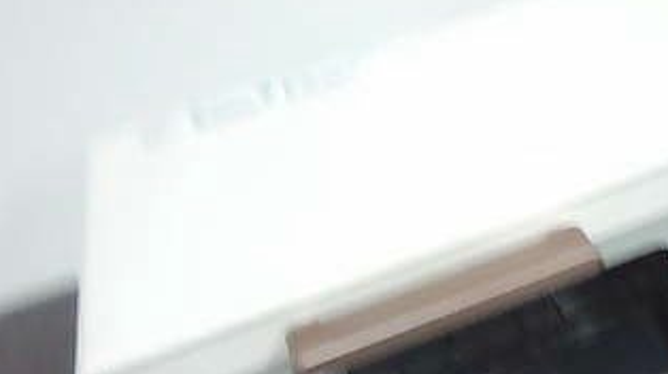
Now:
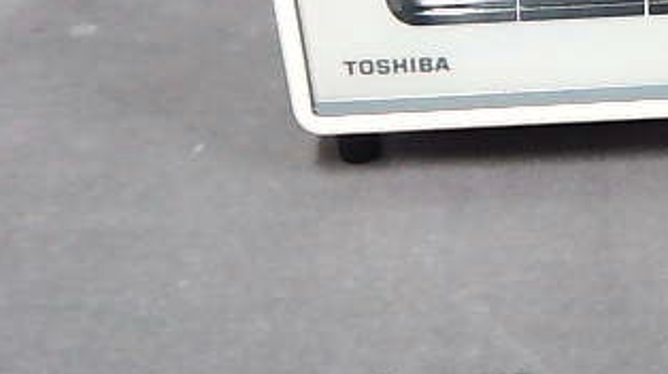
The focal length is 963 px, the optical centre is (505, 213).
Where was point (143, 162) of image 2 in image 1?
out of view
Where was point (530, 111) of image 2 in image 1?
out of view
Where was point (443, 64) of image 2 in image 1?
out of view
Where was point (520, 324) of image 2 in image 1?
out of view
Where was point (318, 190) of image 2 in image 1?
out of view
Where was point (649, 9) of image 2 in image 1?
out of view
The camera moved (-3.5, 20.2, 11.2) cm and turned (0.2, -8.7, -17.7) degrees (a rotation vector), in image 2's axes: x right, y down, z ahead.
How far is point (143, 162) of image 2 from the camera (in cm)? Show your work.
In image 1: out of view, so can't triangulate
Depth by eye ≈ 43.0 cm
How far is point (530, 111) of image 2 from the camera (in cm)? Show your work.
In image 1: out of view, so can't triangulate
Depth by eye ≈ 38.7 cm
